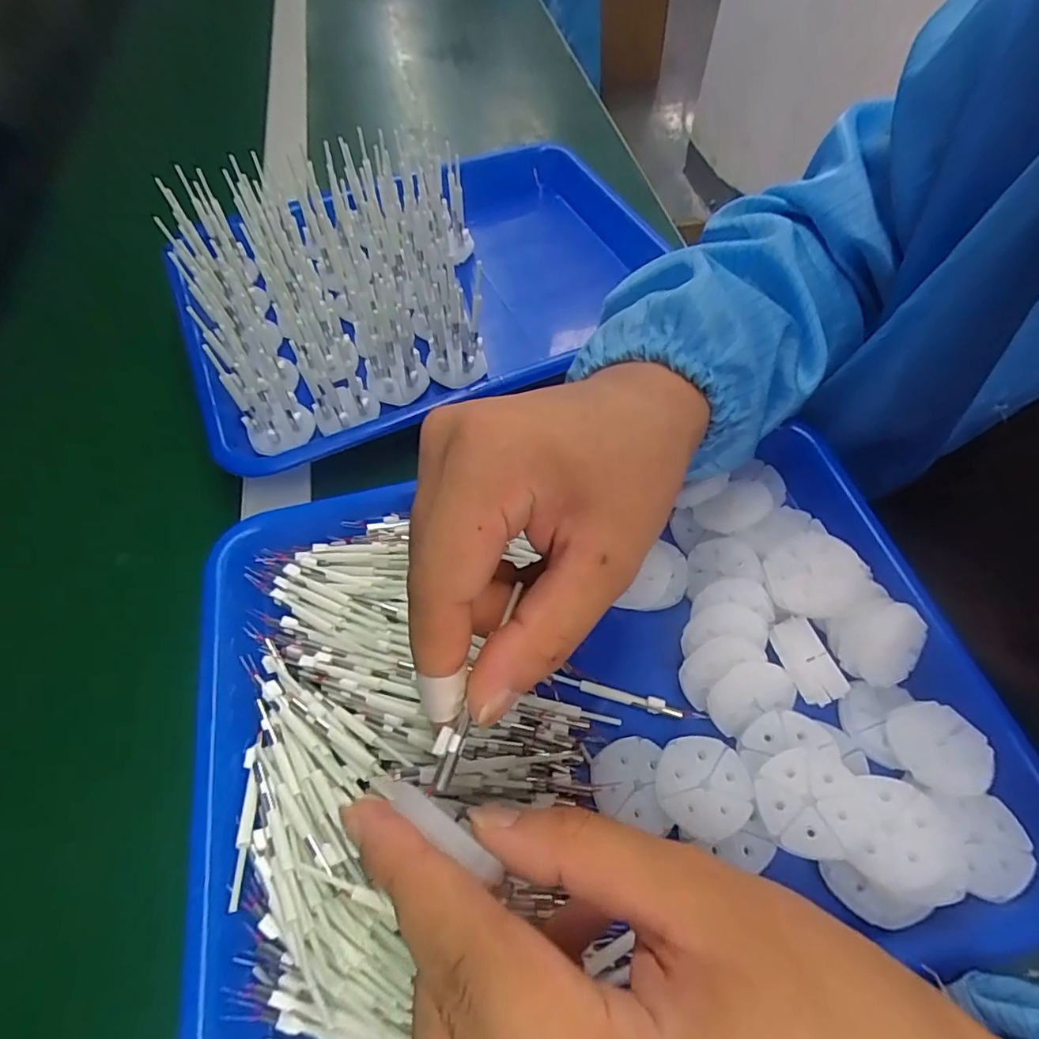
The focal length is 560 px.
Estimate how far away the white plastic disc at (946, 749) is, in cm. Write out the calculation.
Edge pixels: (892, 709), (989, 789)
True span ≈ 5.2 cm
Apparent span = sqrt((989 - 892)^2 + (789 - 709)^2) = 126 px
Distance from the camera = focal length * true span / apparent span = 560 * 5.2 / 126 = 23.1 cm
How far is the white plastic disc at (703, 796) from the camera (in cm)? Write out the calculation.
Edge pixels: (703, 736), (703, 843)
True span ≈ 4.4 cm
Apparent span = 843 - 736 = 107 px
Distance from the camera = focal length * true span / apparent span = 560 * 4.4 / 107 = 23.0 cm
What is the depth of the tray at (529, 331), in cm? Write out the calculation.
Edge pixels: (193, 381), (651, 229)
True span ≈ 32.8 cm
Apparent span = sqrt((651 - 193)^2 + (381 - 229)^2) = 483 px
Distance from the camera = focal length * true span / apparent span = 560 * 32.8 / 483 = 38.0 cm
